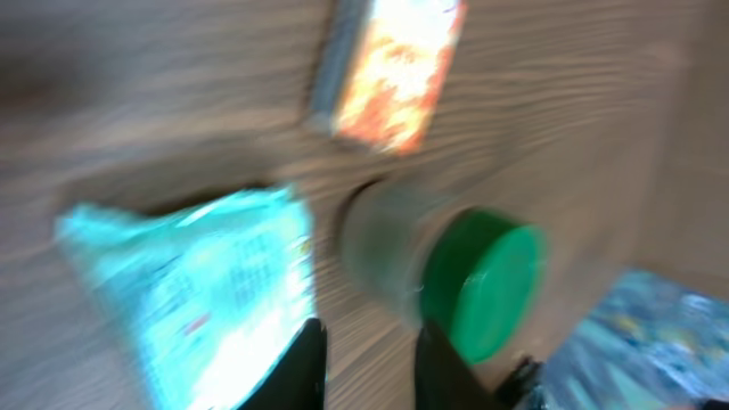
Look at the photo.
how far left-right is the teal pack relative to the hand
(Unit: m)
0.059m left
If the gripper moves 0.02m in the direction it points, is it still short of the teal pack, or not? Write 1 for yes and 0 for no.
1
